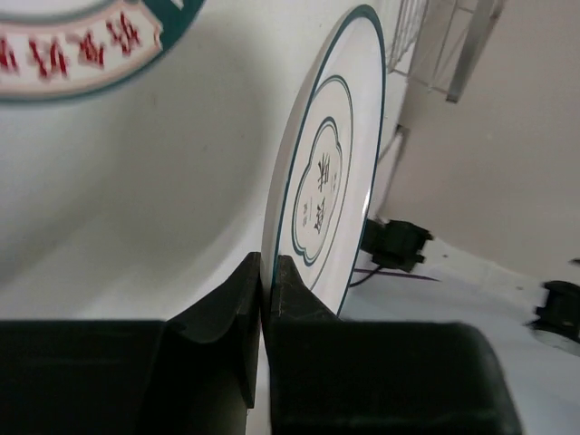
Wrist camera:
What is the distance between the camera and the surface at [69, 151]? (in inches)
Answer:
Around 5.8 in
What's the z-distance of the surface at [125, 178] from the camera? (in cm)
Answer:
Around 18.0 cm
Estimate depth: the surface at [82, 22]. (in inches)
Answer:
Around 5.0 in
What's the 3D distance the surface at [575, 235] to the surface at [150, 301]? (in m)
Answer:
Around 0.915 m
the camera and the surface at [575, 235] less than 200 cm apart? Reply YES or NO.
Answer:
YES
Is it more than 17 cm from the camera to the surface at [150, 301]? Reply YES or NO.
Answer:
YES
